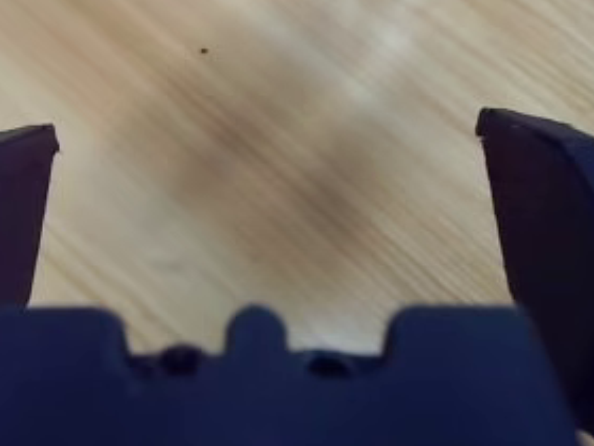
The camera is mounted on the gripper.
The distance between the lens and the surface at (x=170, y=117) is two hundred fifty-seven millimetres.
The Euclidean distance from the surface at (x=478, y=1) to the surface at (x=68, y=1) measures one hundred seventy-seven millimetres.
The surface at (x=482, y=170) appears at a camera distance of two hundred sixty-one millimetres.
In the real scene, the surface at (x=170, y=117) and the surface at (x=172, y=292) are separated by seventy-one millimetres, point to point.
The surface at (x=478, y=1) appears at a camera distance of two hundred sixty-nine millimetres.
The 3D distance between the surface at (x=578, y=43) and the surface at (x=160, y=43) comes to one hundred seventy-seven millimetres.
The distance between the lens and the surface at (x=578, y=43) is two hundred sixty-nine millimetres.
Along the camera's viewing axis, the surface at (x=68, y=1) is two hundred sixty millimetres out.
